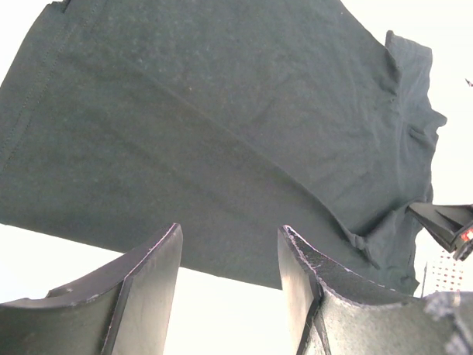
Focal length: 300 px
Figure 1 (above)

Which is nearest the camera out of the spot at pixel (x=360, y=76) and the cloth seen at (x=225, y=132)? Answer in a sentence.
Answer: Weighing the spot at pixel (x=360, y=76) against the cloth seen at (x=225, y=132) for camera distance, the nearer is the cloth seen at (x=225, y=132).
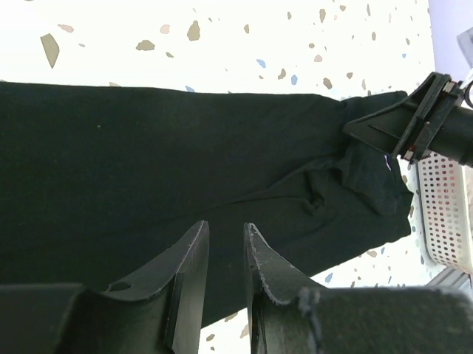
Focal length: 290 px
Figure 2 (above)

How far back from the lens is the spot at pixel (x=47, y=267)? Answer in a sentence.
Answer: In this image, the depth of the spot at pixel (x=47, y=267) is roughly 8.5 inches.
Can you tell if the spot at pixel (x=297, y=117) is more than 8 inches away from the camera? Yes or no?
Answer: Yes.
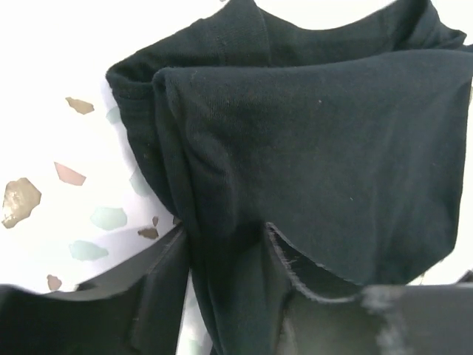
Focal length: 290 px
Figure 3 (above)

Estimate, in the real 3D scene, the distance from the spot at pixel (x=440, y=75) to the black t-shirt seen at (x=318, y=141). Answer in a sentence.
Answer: distance from the spot at pixel (x=440, y=75) to the black t-shirt seen at (x=318, y=141) is roughly 3.9 inches
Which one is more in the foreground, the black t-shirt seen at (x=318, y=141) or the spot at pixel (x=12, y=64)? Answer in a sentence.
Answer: In the comparison between the black t-shirt seen at (x=318, y=141) and the spot at pixel (x=12, y=64), the closer to the camera is the spot at pixel (x=12, y=64).
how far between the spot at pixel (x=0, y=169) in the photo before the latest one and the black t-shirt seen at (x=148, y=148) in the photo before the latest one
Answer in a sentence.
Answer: Going straight from the spot at pixel (x=0, y=169) in the photo before the latest one to the black t-shirt seen at (x=148, y=148) in the photo before the latest one covers 4.2 inches.
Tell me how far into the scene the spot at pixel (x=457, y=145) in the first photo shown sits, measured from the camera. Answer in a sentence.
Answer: The spot at pixel (x=457, y=145) in the first photo shown has a depth from the camera of 26.9 inches.
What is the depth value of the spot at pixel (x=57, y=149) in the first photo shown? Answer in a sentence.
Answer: The spot at pixel (x=57, y=149) in the first photo shown appears at a camera distance of 8.0 inches.
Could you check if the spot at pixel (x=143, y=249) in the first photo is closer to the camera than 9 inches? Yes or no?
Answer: Yes.
